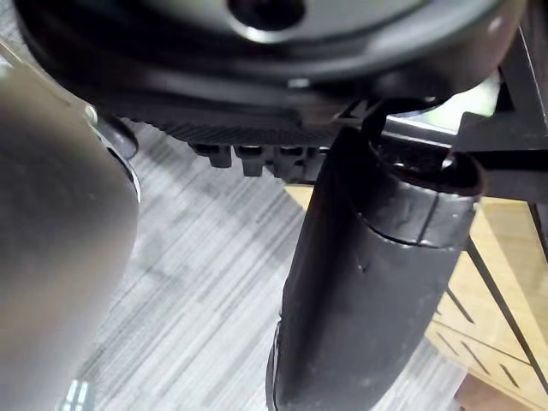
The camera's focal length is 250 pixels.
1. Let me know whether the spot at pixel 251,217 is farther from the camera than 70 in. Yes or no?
no
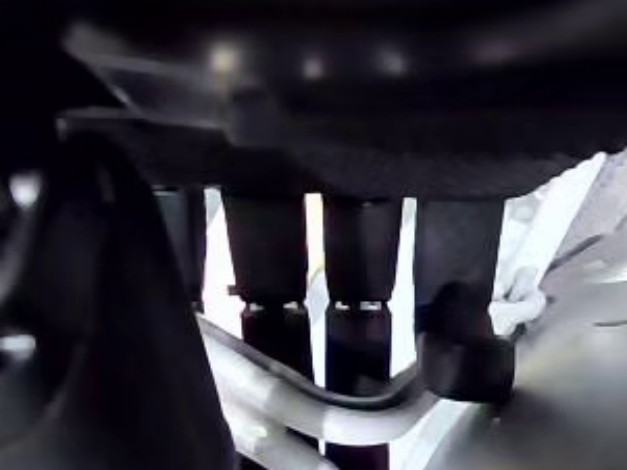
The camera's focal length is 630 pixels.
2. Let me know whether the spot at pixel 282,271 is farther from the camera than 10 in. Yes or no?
no
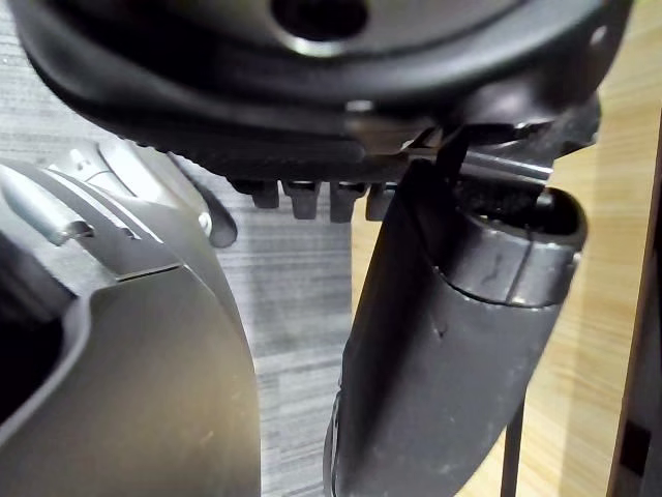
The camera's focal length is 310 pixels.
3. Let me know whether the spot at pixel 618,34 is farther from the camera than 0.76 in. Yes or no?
yes
